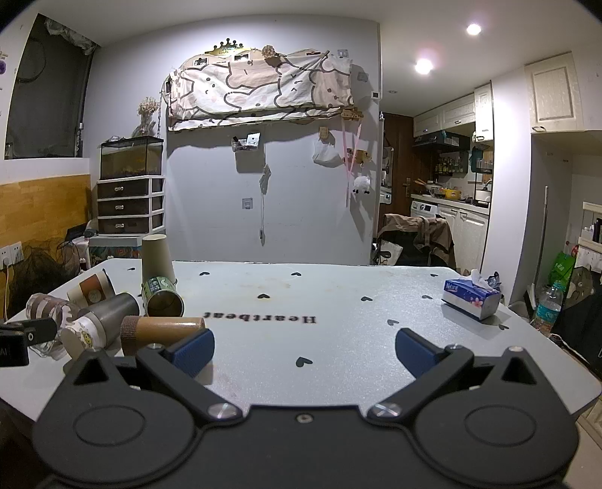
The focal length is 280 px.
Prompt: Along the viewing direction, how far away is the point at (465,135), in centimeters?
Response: roughly 260.2 cm

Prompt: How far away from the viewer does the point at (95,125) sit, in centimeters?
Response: roughly 119.8 cm

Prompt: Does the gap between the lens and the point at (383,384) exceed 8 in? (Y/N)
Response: Y

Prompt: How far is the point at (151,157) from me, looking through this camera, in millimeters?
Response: roughly 1187 mm

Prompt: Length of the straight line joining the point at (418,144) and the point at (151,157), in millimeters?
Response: roughly 3106 mm

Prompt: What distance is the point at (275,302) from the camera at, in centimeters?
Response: roughly 60.2 cm

